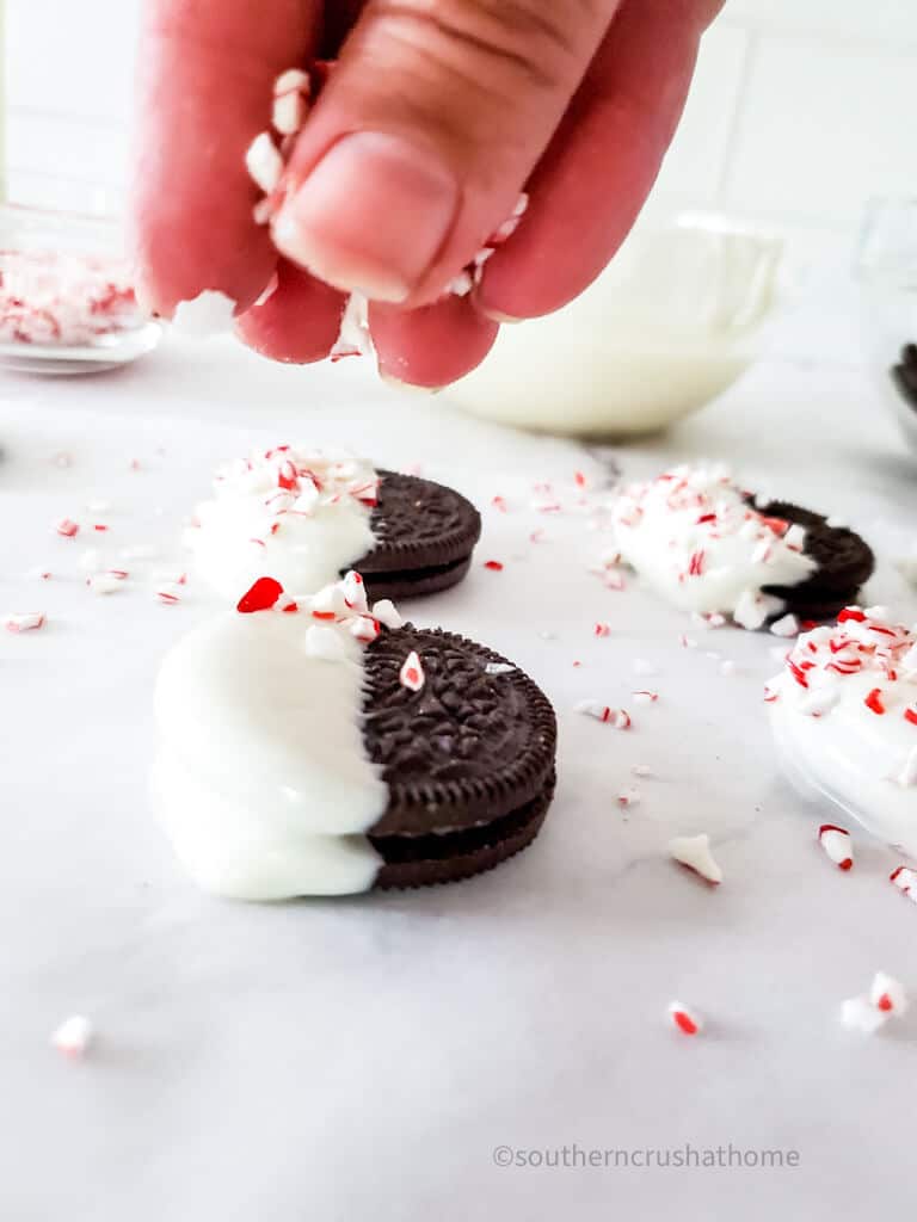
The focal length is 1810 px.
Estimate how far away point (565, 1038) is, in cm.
19.4
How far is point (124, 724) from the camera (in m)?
0.234
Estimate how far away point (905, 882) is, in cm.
22.4
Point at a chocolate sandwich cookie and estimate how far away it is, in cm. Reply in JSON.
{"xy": [344, 750], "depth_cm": 20.9}
